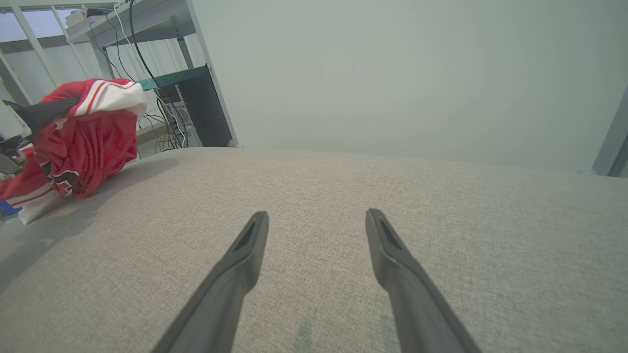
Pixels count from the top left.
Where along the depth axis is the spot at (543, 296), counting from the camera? 12.7 centimetres.
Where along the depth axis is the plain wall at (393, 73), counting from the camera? 52.1 centimetres.
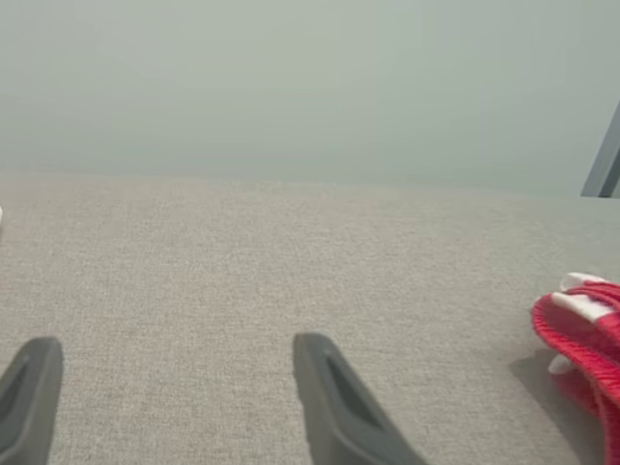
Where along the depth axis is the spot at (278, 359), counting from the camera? 27.3 centimetres.
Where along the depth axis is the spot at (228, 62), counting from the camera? 74.1 centimetres.
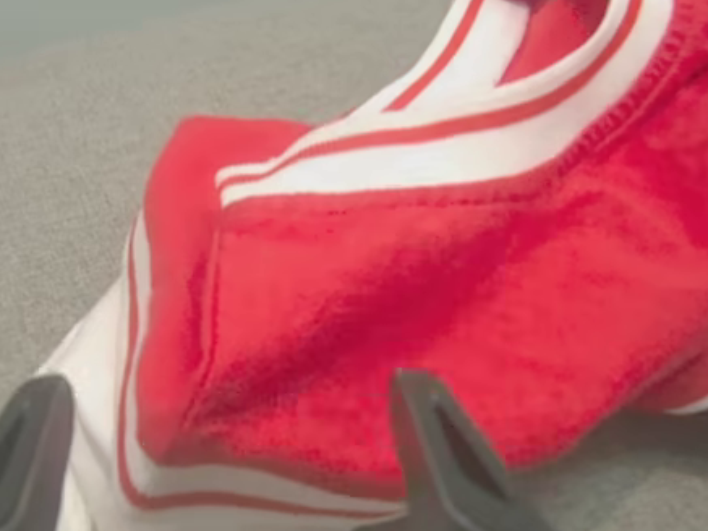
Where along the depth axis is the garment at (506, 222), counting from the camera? 15.3 centimetres.
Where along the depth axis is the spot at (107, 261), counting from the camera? 22.7 centimetres.
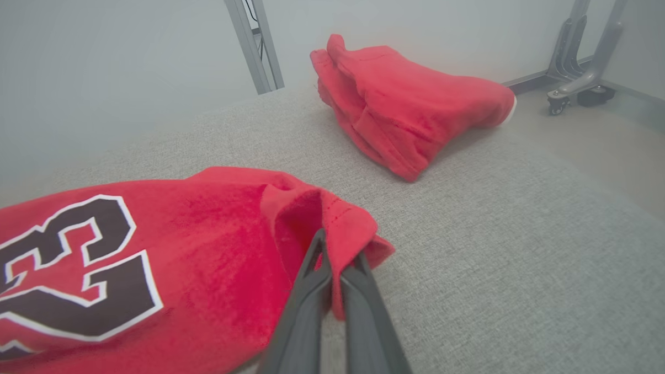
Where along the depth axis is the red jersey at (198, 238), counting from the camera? 13.6 centimetres.
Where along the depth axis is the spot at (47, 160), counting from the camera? 56.8 centimetres.
